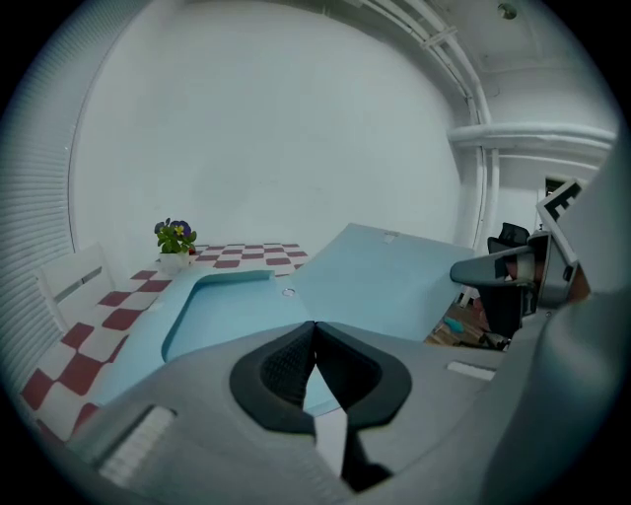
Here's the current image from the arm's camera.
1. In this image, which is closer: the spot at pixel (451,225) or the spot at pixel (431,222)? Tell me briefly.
The spot at pixel (431,222), by the look of it.
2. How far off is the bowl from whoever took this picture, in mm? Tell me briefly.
I don't see any bowl in this image.
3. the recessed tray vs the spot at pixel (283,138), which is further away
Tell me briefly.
The spot at pixel (283,138), I'd say.
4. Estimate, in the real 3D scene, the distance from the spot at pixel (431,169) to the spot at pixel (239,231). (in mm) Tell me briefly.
Roughly 1635 millimetres.
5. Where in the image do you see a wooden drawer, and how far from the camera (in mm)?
I can't answer that: there isn't a wooden drawer in the photo.
